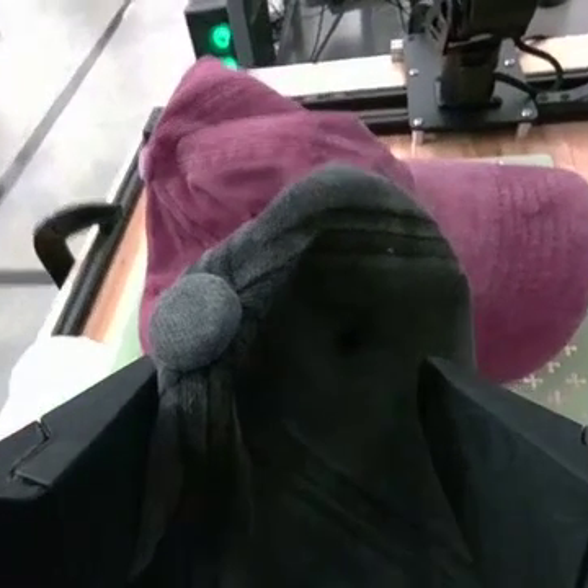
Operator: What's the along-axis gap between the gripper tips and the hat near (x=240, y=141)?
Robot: 156 mm.
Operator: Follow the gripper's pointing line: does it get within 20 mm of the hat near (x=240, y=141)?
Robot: Nope.
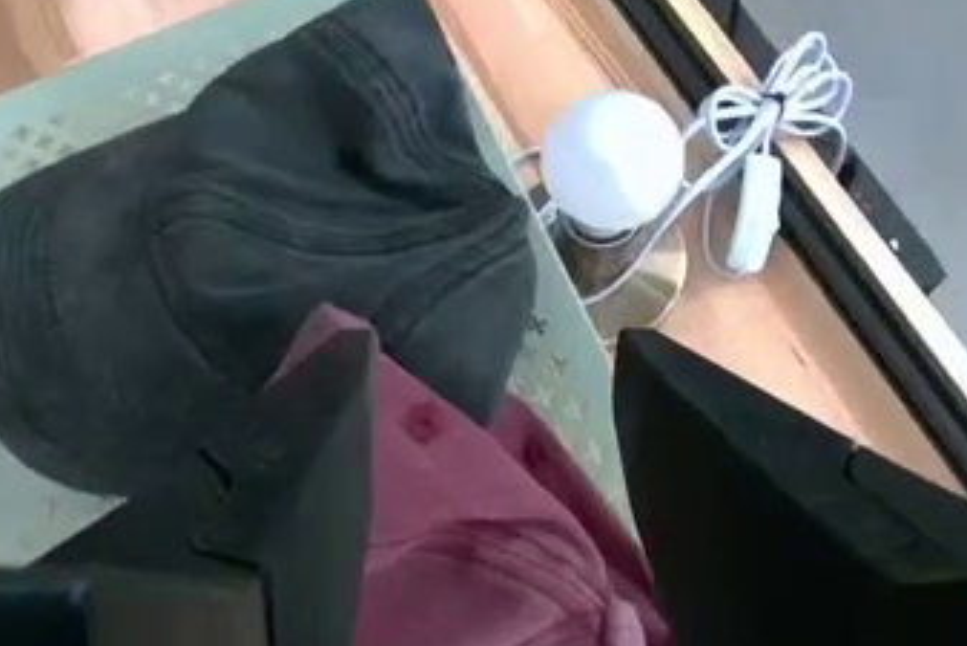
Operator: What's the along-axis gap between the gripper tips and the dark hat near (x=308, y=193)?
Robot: 201 mm.
